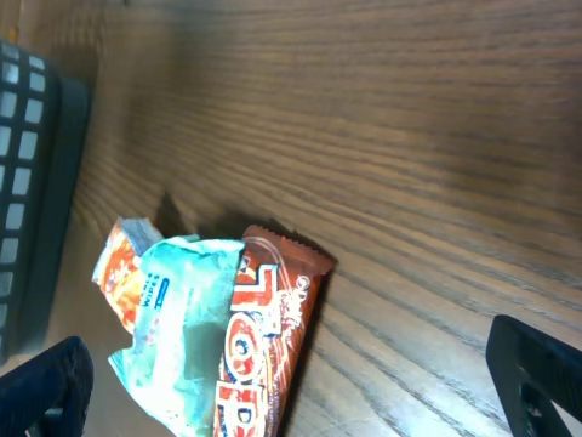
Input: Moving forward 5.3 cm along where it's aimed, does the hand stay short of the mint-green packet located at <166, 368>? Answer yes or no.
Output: Yes
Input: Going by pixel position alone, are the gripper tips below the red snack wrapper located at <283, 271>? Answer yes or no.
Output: Yes
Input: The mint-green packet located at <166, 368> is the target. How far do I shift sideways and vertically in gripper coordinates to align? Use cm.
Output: 5.9 to the left and 8.8 down
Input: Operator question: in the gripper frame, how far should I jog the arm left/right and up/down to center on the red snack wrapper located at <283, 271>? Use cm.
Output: 0.2 to the right and 2.8 down
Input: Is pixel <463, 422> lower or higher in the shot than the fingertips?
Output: Lower
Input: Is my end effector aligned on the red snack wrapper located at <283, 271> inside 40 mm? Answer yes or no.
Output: Yes
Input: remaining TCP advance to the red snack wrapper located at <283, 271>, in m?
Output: 0.085
